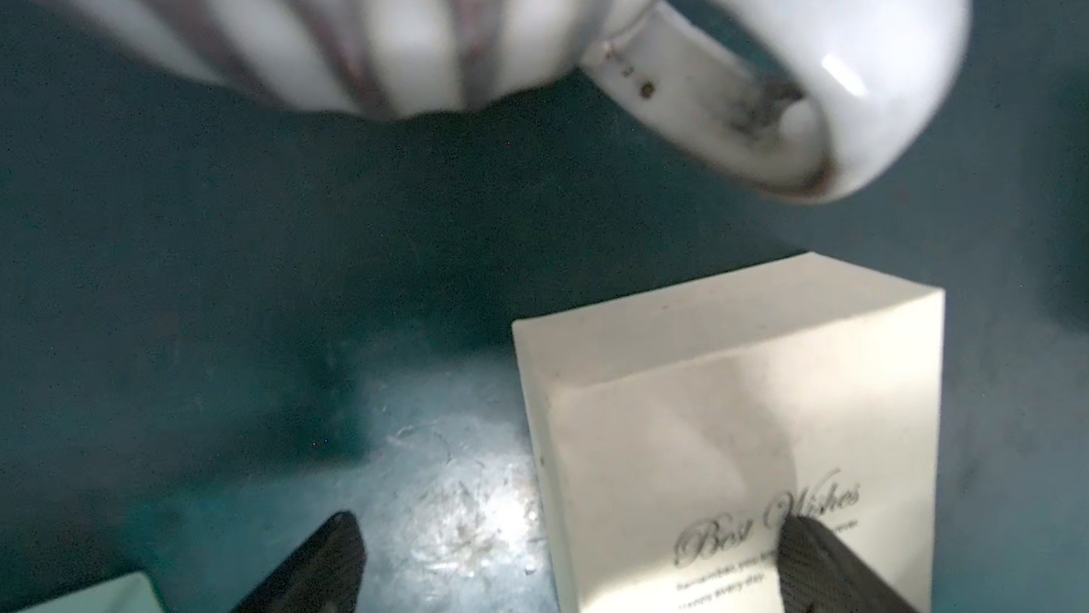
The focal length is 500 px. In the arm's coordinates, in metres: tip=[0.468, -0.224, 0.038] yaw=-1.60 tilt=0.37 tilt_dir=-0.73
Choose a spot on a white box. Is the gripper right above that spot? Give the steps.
White box: pixel (729, 400)
Where the gripper would land: (576, 551)
Error right in the image: about 0.024 m
Error up in the image: about 0.032 m
Image right, in the arm's axes = (cos(yaw), sin(yaw)) = (cos(-1.60), sin(-1.60)) = (-0.029, -1.000)
Image up, in the arm's axes = (-sin(yaw), cos(yaw)) = (1.000, -0.029)
Move = error right * image right + error up * image up = 0.024 * (-0.029, -1.000) + 0.032 * (1.000, -0.029) = (0.031, -0.025) m
New position = tip + move = (0.468, -0.224) + (0.031, -0.025) = (0.499, -0.249) m
Distance to move = sqrt(0.031^2 + (-0.025)^2) = 0.040 m
Lined up (within 0.02 m)? 0.040 >= 0.02, so no
